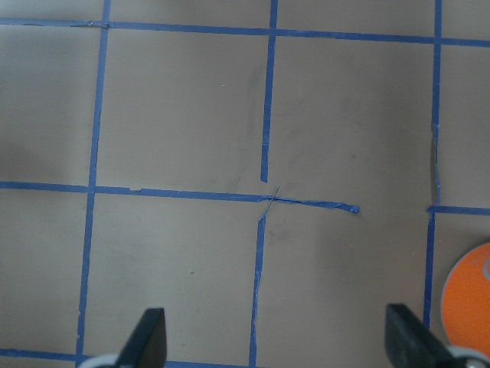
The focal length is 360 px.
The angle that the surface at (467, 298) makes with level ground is 67°.
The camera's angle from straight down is 2°.
